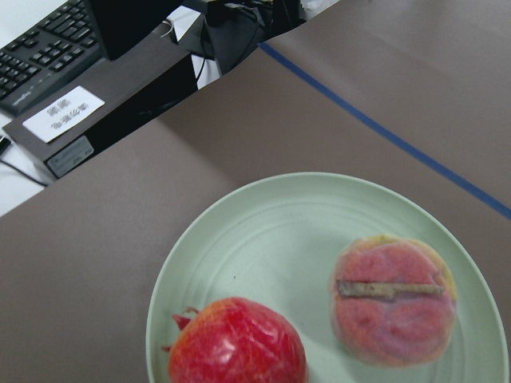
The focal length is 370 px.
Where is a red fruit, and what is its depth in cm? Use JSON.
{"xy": [236, 347], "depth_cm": 18.5}
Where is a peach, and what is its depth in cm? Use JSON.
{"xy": [396, 300], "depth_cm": 20.4}
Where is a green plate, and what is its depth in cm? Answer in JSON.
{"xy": [239, 231], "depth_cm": 29.2}
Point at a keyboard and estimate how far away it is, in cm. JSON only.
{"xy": [48, 57], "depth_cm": 54.9}
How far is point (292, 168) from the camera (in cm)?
34.1
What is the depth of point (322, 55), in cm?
42.5
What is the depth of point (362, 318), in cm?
20.4
